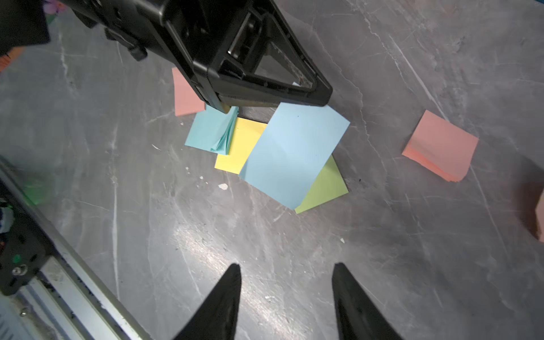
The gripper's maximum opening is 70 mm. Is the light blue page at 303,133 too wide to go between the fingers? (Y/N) N.
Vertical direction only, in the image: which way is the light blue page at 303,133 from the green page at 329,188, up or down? Up.
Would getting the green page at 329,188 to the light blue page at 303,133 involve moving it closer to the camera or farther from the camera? Closer.
